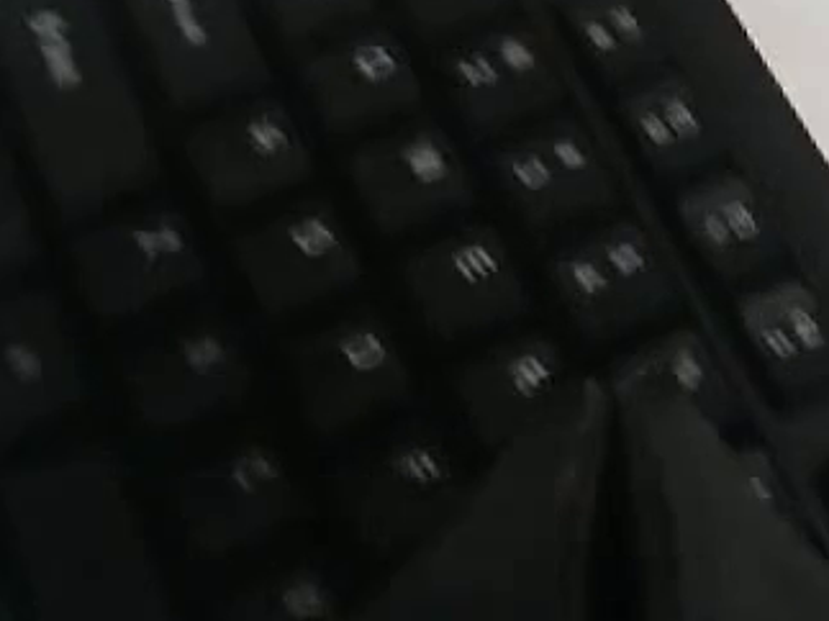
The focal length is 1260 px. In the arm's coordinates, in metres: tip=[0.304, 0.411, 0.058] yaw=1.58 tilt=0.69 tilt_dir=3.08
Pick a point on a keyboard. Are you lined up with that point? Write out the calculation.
Keyboard: at (198, 237)
Where the gripper would land, going straight down: (571, 563)
Offset right in the picture: about -0.054 m
Offset up in the picture: about 0.043 m
Picture right, in the arm's axes = (cos(yaw), sin(yaw)) = (cos(1.58), sin(1.58)) = (-0.009, 1.000)
Picture up, in the arm's axes = (-sin(yaw), cos(yaw)) = (-1.000, -0.009)
Move = offset right * picture right + offset up * picture up = -0.054 * (-0.009, 1.000) + 0.043 * (-1.000, -0.009) = (-0.043, -0.054) m
New position = tip + move = (0.304, 0.411) + (-0.043, -0.054) = (0.261, 0.357) m
Distance to move = sqrt((-0.043)^2 + (-0.054)^2) = 0.069 m
Lined up (within 0.02 m)? 0.069 >= 0.02, so no
